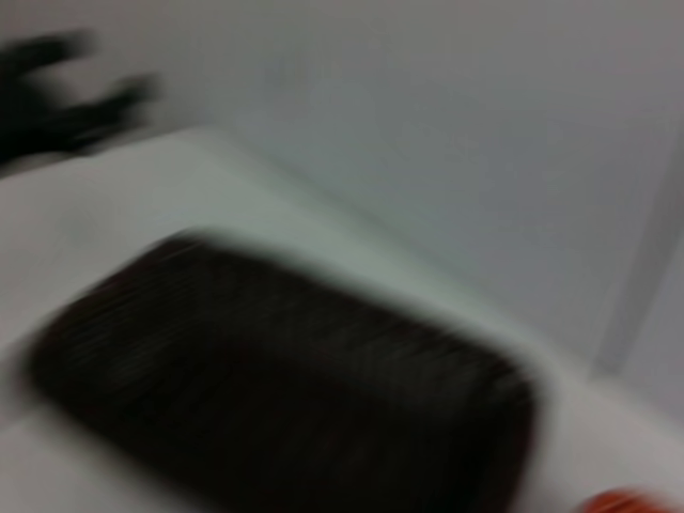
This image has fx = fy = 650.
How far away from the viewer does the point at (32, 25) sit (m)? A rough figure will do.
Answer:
1.13 m
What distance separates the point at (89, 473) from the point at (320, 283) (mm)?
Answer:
218 mm
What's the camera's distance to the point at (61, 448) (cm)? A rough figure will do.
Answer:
47 cm
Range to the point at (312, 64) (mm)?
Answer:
734 mm
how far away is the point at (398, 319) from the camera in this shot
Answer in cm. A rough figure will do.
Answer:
52 cm
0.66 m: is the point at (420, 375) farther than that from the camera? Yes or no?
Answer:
no
